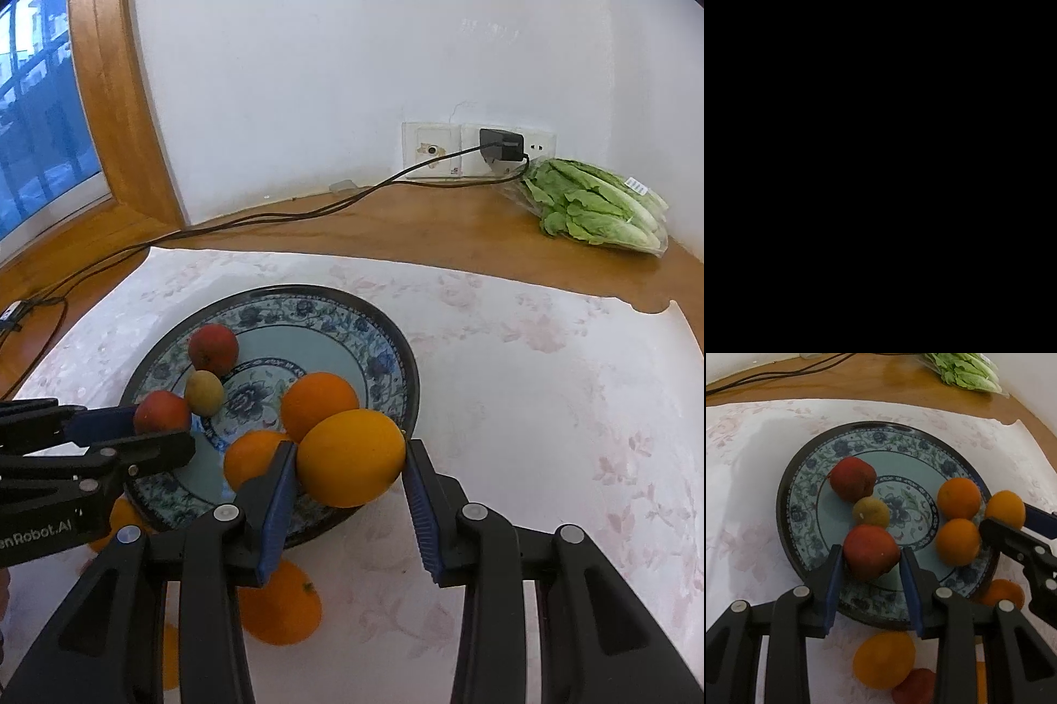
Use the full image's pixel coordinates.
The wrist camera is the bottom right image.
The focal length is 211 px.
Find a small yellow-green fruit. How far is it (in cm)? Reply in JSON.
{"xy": [871, 511], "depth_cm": 13.2}
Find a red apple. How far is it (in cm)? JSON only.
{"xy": [871, 551], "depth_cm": 10.6}
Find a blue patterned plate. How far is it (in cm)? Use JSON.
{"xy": [841, 448], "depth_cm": 17.8}
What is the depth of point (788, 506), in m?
0.13
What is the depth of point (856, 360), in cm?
35.1
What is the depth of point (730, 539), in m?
0.12
